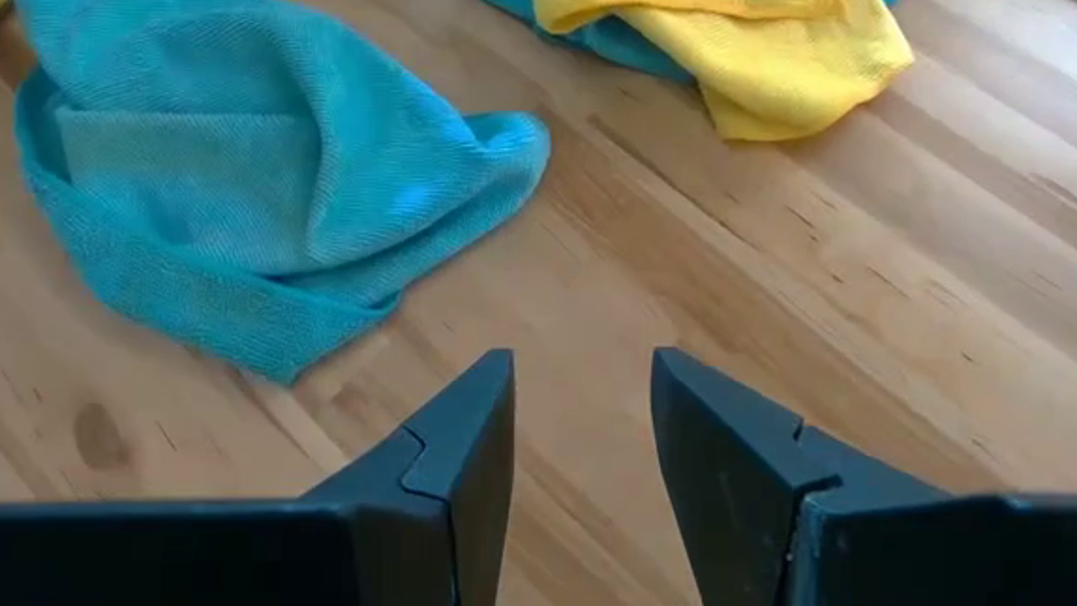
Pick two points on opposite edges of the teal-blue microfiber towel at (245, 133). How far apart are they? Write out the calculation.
True size ≈ 15.3 cm
Opposite edges: (154, 326), (305, 7)
Size in pixels = √((305 − 154)² + (326 − 7)²) = 353 px
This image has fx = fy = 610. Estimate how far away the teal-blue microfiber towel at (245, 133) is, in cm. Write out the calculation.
Distance from the camera = focal length × true size ÷ size in pixels = 610 × 15.3 ÷ 353 = 26.4 cm
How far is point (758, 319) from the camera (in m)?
0.25
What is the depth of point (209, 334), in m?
0.25
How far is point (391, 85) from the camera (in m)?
0.27
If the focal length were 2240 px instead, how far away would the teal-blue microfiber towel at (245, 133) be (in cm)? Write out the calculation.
Distance from the camera = focal length × true size ÷ size in pixels = 2240 × 15.3 ÷ 353 = 97.1 cm
